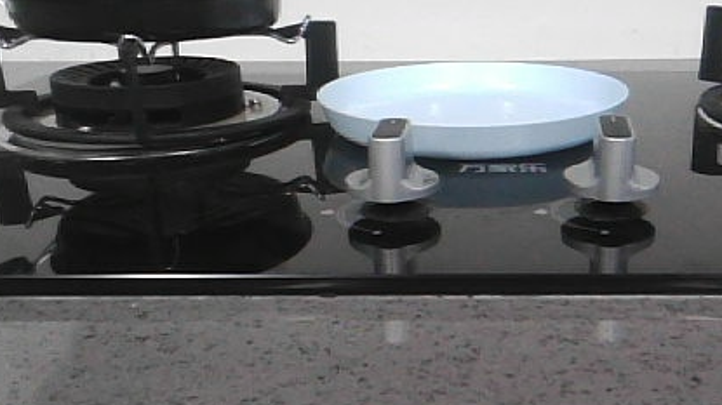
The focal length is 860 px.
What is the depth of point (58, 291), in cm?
31.7
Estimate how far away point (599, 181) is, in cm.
35.0
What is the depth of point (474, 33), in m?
0.780
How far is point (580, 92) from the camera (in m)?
0.553
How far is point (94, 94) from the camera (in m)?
0.478
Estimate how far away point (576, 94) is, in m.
0.556
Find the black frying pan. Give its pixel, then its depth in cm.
(105, 6), 44.2 cm
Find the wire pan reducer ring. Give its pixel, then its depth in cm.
(16, 39), 50.4 cm
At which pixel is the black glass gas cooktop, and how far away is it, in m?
(621, 212), 0.362 m
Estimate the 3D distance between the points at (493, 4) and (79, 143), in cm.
42.4
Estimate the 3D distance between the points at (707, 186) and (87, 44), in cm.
60.0
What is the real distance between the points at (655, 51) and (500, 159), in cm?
39.8
